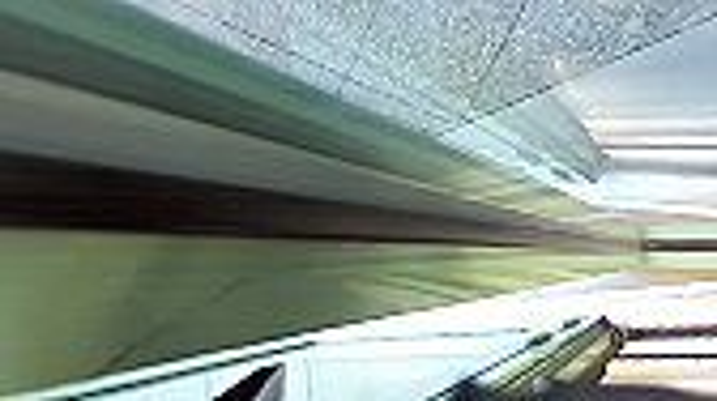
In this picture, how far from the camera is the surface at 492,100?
110.6 centimetres
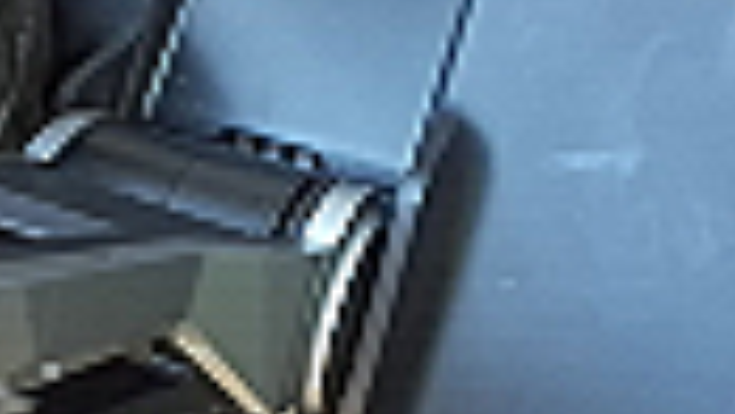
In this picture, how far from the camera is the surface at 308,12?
46.8 centimetres
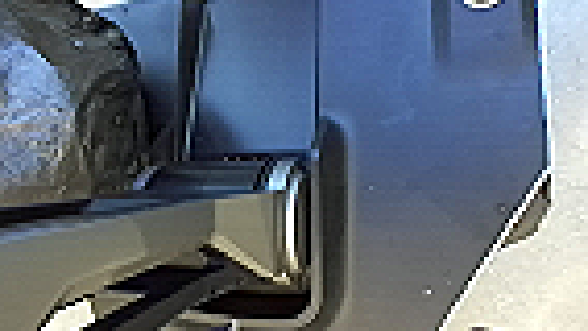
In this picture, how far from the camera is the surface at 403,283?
36.8 centimetres
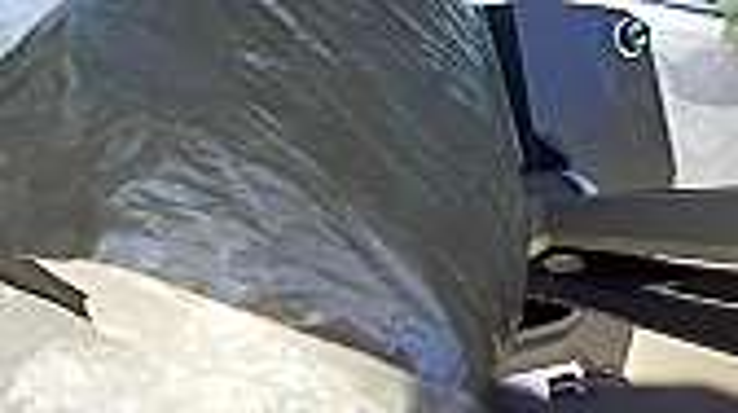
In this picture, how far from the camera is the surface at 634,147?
53.9 centimetres
